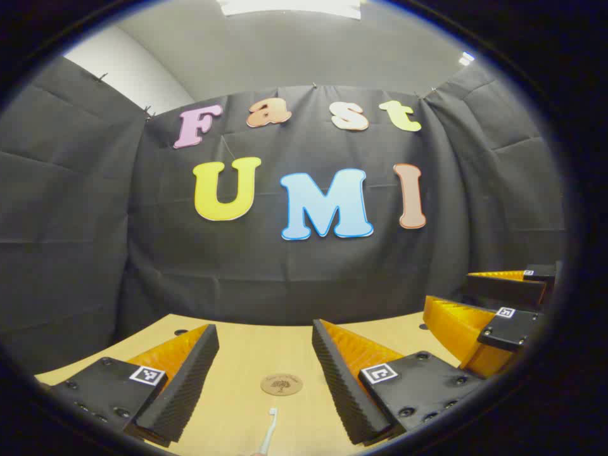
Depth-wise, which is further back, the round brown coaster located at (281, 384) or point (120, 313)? point (120, 313)
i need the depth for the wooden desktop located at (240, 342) about 62.1 centimeters
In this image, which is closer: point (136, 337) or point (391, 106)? point (136, 337)
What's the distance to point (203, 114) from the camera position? about 99.4 centimeters
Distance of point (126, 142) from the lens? about 84.1 centimeters
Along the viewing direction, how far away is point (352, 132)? about 104.9 centimeters
